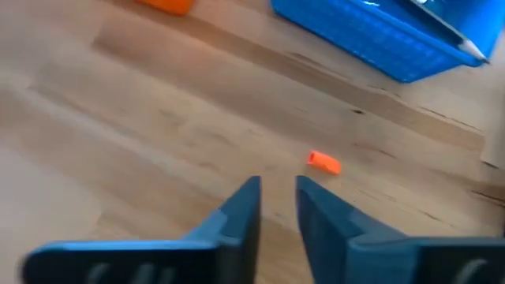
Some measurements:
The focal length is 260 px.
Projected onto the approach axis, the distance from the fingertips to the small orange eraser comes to 66mm.
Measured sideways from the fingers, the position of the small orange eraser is 35mm to the right.
